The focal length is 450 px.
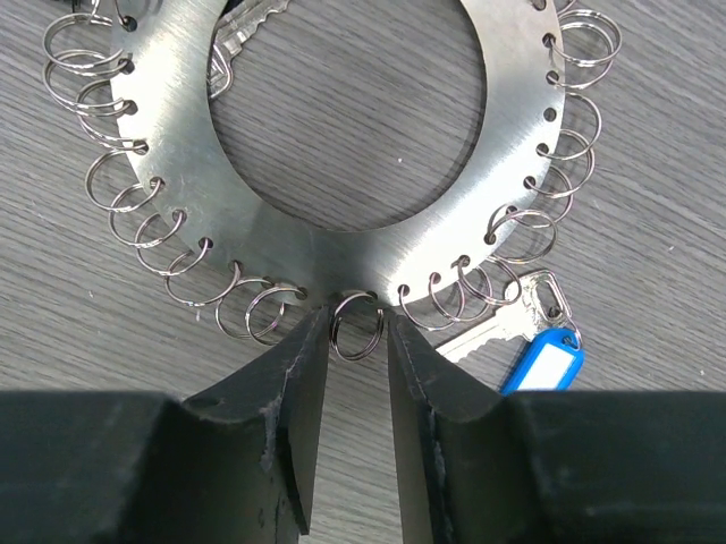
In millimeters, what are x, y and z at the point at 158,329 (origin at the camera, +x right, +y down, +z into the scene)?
(-70, 19, 149)

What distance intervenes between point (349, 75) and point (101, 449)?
135mm

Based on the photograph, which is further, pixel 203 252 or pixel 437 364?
pixel 203 252

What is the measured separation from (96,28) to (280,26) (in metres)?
0.055

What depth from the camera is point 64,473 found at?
31mm

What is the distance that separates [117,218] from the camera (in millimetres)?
142

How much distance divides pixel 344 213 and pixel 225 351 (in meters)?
0.063

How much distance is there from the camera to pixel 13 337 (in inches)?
5.69

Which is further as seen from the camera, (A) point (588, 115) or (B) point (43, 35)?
(A) point (588, 115)

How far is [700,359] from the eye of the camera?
173 mm

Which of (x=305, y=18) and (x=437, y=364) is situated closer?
(x=437, y=364)

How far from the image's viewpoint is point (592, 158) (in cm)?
15.5

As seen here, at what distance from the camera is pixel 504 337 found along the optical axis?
0.162 metres

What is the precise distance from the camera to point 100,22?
0.432ft

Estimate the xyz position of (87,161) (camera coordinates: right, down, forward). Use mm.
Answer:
(-87, -35, 138)

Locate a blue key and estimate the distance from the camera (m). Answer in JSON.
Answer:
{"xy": [542, 360], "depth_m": 0.161}

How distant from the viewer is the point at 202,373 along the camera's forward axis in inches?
6.03

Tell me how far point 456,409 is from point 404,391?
0.022 m
